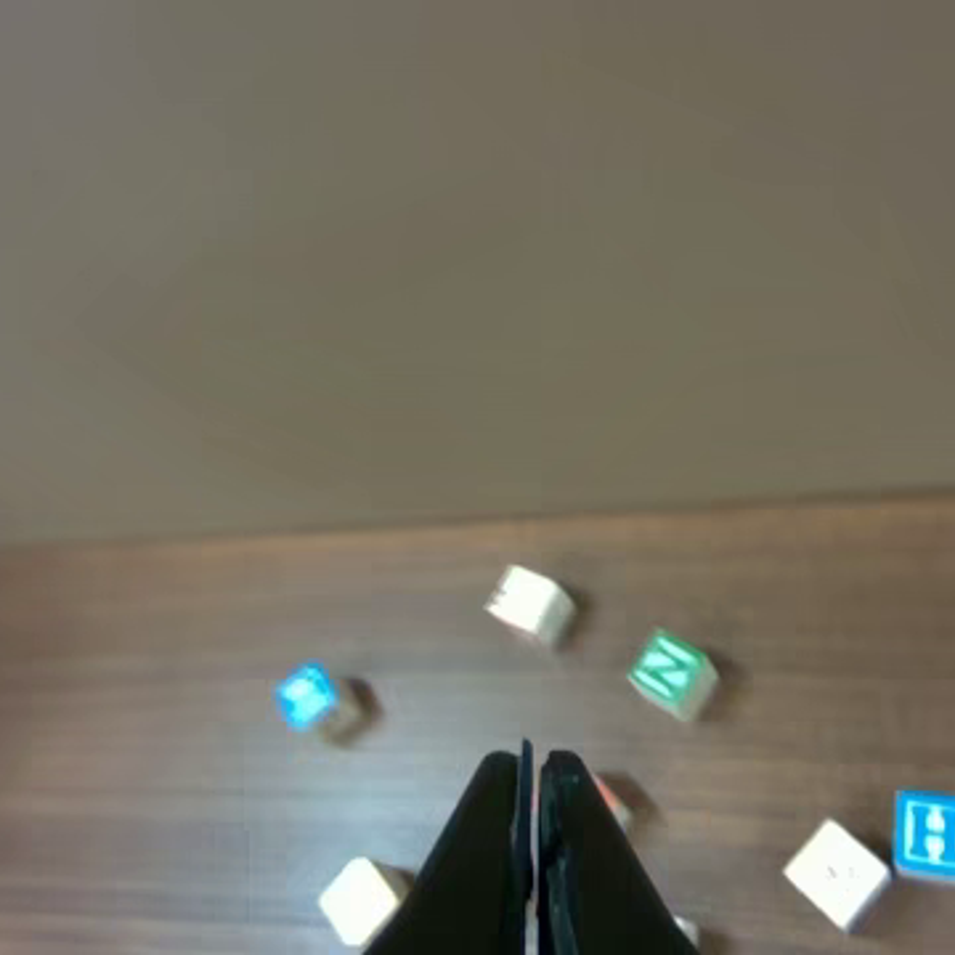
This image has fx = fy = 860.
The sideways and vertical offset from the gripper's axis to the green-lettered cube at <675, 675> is 7 centimetres to the right and 19 centimetres down.
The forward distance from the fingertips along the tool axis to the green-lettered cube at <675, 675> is 27 centimetres.
